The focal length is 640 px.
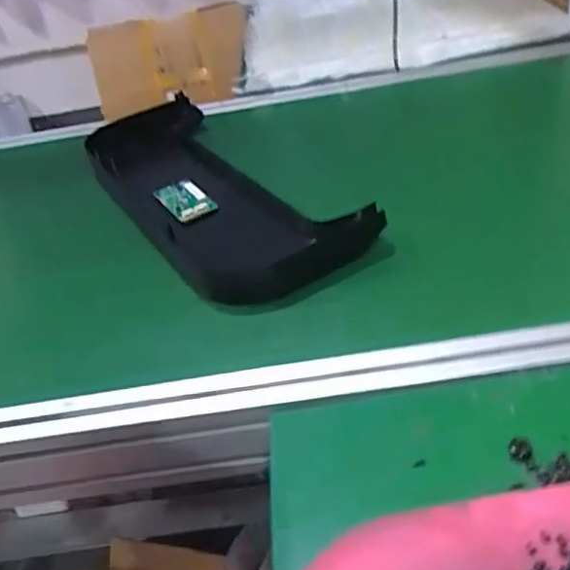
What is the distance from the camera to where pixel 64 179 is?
1032 millimetres

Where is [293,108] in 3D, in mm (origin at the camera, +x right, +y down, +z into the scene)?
(14, -290, 1039)

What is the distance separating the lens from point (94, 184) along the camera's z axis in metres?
1.013

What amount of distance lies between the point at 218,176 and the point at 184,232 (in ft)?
0.342

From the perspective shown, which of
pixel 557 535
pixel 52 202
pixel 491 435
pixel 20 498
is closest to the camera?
pixel 557 535

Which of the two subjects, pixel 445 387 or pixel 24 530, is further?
pixel 24 530

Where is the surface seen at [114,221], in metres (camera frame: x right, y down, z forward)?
(-0.278, -0.104, 1.036)

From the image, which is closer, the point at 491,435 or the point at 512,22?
the point at 491,435

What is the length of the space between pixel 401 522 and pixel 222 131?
824 millimetres

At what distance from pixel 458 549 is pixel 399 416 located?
111 millimetres

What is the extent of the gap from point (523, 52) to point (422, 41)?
167mm

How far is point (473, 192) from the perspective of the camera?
1144mm

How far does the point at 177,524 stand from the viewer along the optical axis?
1.162 metres

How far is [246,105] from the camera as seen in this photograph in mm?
1069

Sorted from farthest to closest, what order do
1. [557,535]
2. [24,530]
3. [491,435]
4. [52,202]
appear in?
[24,530] > [52,202] > [491,435] > [557,535]

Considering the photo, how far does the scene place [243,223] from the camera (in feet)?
2.419

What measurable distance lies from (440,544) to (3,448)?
351 mm

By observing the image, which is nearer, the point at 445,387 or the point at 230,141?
the point at 445,387

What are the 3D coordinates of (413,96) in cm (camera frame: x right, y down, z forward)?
(21.0, -30.6, 102.5)

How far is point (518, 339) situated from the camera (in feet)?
1.665

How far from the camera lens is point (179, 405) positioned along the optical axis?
1.685 feet

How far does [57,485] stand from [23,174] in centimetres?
67.1

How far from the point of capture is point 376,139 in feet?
3.550
